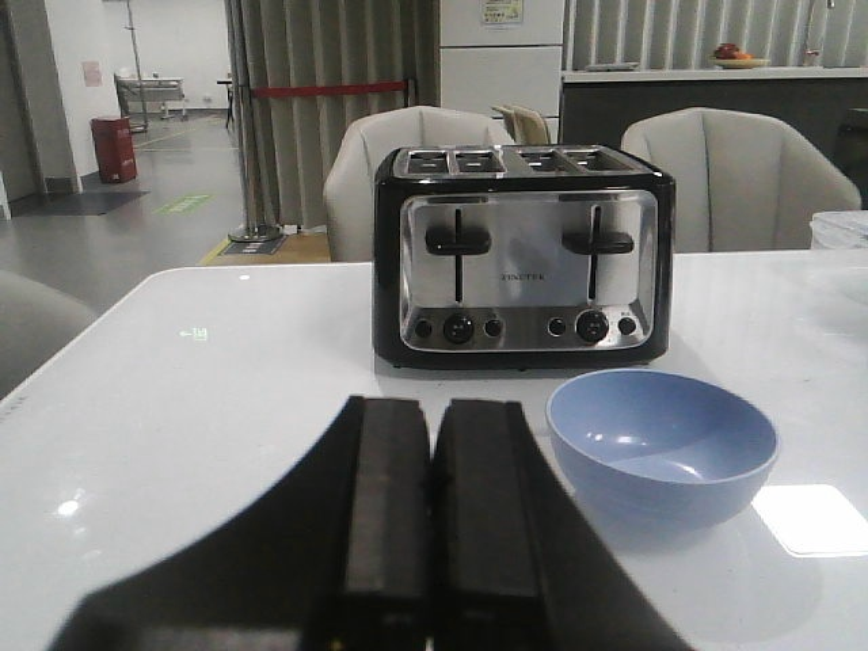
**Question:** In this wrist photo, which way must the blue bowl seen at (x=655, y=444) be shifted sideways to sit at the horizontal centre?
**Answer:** left

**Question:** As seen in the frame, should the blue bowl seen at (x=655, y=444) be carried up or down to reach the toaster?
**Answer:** up

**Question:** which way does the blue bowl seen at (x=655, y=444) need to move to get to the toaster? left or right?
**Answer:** left

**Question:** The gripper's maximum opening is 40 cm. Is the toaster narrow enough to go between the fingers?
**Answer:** Yes

